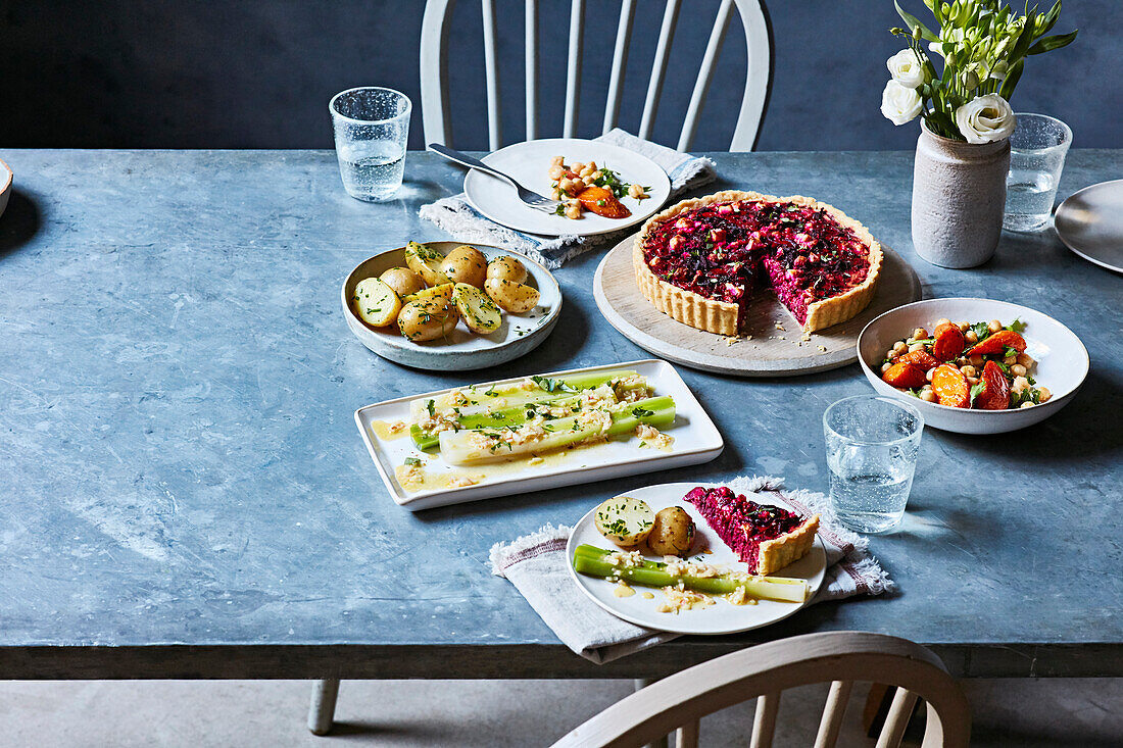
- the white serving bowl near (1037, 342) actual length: 0.23 meters.
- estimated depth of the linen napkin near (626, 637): 1.39 meters.
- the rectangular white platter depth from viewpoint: 1.55 meters.
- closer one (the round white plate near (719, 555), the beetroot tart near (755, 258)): The round white plate.
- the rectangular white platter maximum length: 0.32 meters.
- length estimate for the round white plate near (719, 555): 0.21 meters.
